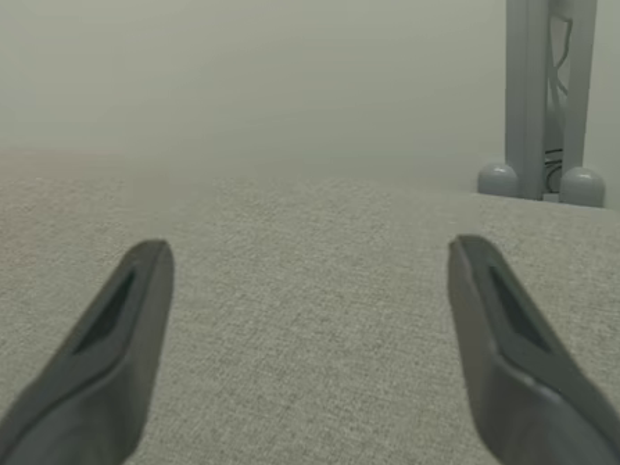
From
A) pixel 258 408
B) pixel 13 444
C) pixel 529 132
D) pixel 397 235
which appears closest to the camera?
pixel 13 444

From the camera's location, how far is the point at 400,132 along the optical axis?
0.70 m

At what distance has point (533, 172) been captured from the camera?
0.66 m

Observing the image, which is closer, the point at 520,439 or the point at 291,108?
the point at 520,439

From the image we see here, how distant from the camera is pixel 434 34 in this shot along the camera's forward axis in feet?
2.05

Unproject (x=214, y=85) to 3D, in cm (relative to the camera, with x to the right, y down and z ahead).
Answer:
(-11.2, -17.1, 78.4)

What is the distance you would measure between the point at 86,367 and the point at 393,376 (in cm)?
19.0

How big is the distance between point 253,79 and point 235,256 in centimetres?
44.3

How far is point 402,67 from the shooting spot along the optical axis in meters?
0.66

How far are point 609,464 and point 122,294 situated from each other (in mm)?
62

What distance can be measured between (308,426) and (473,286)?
16.3 cm

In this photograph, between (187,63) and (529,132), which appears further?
(187,63)

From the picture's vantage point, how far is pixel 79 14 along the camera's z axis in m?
0.82

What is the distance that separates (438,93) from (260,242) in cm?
36.2

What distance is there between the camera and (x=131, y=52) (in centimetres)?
81.5

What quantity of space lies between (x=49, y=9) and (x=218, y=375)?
72.7 centimetres

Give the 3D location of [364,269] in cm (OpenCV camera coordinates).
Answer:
(2.5, 1.8, 32.4)

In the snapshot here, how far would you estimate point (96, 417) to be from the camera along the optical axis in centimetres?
7.8

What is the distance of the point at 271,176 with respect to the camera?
0.45 meters

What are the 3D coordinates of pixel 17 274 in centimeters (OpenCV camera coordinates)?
(-15.2, 2.2, 35.4)

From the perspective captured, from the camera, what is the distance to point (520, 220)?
1.201 feet

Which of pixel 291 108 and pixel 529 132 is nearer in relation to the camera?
pixel 529 132

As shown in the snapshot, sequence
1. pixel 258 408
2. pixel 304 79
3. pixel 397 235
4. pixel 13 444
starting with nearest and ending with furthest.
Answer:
1. pixel 13 444
2. pixel 258 408
3. pixel 397 235
4. pixel 304 79
